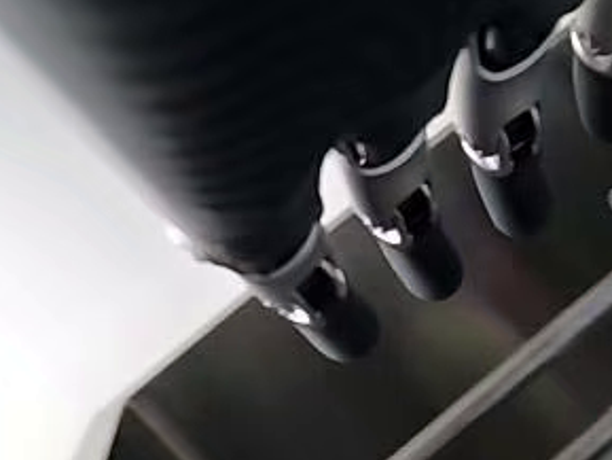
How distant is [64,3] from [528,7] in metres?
0.099

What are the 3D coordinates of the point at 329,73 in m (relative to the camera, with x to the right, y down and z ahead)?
(0.003, -0.020, 0.088)

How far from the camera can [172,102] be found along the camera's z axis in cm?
8.1

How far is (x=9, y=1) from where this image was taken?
7.0 cm

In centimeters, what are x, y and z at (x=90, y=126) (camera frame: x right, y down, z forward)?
(-2.7, -1.3, 8.8)

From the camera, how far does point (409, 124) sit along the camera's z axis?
12.5 centimetres

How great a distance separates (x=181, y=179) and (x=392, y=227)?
92mm

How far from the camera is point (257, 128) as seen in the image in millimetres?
90

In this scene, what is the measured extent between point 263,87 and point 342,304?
102 millimetres

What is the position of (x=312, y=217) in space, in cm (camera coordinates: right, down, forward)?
(0.1, -0.2, 13.2)

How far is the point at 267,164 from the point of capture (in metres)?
0.101

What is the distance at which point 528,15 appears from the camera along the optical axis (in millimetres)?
142

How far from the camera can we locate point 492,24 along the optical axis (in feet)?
0.504

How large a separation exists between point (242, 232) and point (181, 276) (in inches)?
24.46

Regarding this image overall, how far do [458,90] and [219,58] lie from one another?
0.115 m

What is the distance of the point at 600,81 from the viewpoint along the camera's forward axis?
17.4cm

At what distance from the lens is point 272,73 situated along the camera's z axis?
0.269 ft

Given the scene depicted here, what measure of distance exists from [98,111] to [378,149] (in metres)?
0.071
